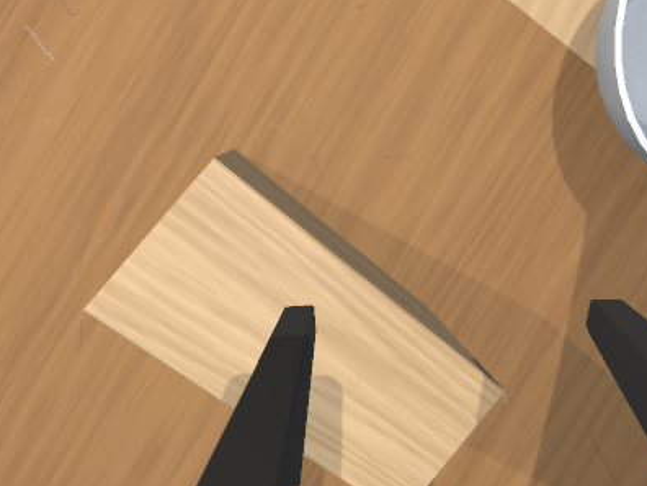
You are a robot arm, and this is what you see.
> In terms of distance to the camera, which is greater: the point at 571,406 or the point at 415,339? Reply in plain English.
Probably the point at 571,406.
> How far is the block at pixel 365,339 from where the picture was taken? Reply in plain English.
Approximately 14.0 cm.
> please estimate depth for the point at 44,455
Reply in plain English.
Somewhere near 22.0 cm.
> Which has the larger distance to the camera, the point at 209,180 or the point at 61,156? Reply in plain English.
The point at 61,156 is deeper.
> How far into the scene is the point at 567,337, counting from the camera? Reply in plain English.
The depth is 23.9 cm.
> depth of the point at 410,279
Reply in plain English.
Around 22.2 cm.
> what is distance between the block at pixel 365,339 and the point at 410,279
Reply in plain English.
Around 8.7 cm.
